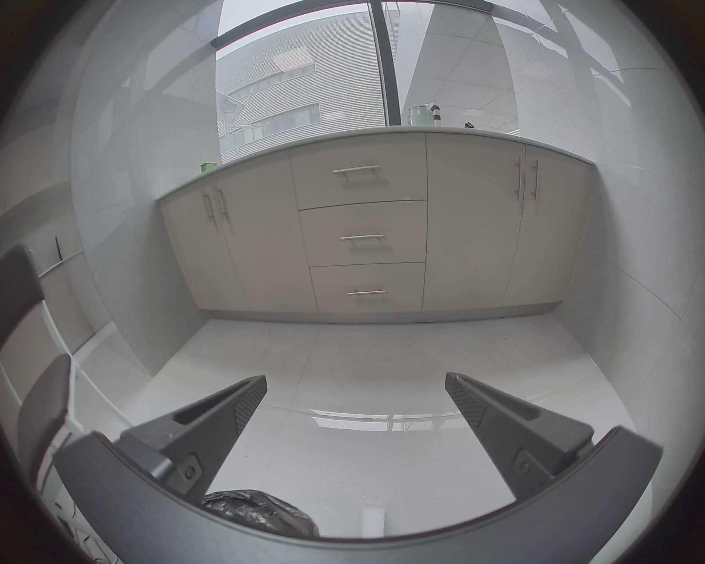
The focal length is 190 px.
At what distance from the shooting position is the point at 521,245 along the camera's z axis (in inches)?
22.52

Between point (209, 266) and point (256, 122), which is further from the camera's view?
point (256, 122)

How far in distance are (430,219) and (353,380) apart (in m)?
0.616

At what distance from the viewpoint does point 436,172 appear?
0.520 m

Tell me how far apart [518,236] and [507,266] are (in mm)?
123

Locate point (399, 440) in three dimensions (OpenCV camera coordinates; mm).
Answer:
(130, 439, 425)

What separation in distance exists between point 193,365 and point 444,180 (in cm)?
128.3

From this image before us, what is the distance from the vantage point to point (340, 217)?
630 mm

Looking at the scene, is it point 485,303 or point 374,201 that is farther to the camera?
point 485,303

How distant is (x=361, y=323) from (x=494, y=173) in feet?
2.692

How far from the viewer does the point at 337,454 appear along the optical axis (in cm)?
40.6

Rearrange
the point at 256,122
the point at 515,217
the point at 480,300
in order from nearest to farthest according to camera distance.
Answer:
the point at 515,217 < the point at 480,300 < the point at 256,122

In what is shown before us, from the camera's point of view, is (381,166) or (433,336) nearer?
(381,166)

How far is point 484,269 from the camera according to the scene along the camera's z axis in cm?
64.1

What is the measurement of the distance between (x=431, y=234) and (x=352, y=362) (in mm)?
553

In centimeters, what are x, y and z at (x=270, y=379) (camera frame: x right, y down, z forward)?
(-32.2, 37.9, 65.5)

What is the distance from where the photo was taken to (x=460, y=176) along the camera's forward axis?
0.511m

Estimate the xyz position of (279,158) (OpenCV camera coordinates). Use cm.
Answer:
(-24.9, -42.2, 55.4)

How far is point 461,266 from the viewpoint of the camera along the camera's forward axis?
2.132 ft

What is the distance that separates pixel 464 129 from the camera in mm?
442

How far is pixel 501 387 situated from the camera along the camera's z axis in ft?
1.633

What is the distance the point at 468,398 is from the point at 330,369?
691 mm

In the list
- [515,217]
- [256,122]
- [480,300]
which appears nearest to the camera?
[515,217]
